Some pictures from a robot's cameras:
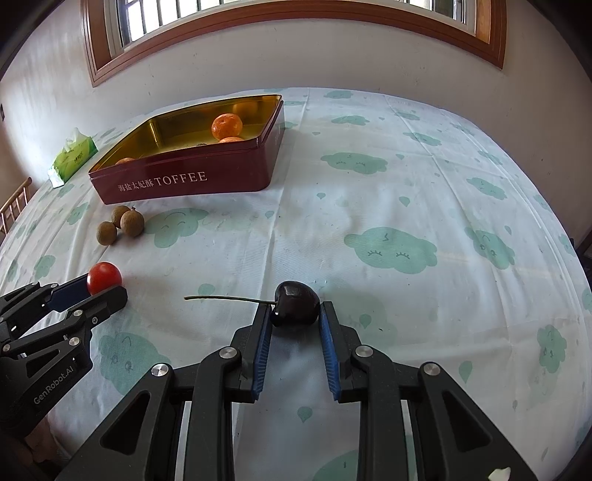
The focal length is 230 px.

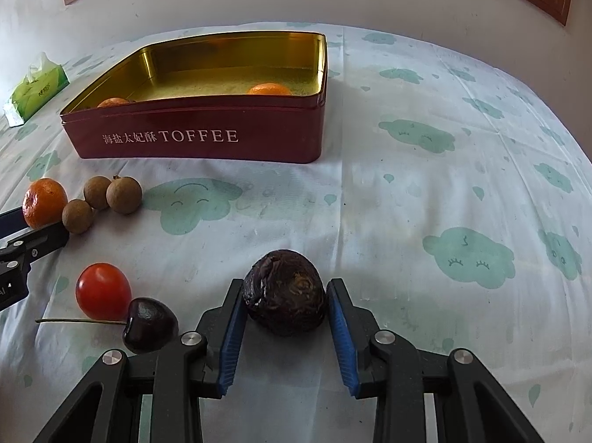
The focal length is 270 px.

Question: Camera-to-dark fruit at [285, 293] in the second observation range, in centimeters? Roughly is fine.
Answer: 10 cm

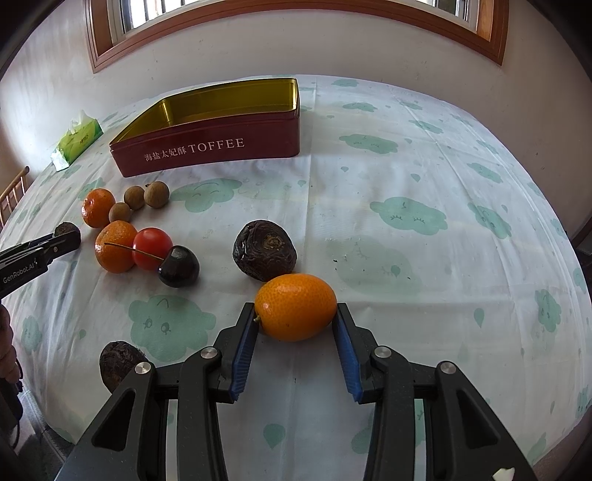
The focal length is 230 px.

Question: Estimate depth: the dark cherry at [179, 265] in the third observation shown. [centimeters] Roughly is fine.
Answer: 13 cm

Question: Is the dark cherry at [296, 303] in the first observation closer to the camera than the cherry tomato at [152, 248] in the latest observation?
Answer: Yes

